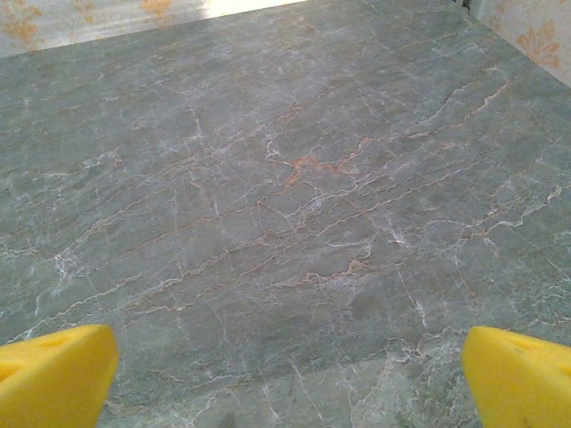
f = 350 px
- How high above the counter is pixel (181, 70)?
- It's 0 mm up.
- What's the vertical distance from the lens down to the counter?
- The camera is at 158 mm.
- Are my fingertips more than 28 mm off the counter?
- yes
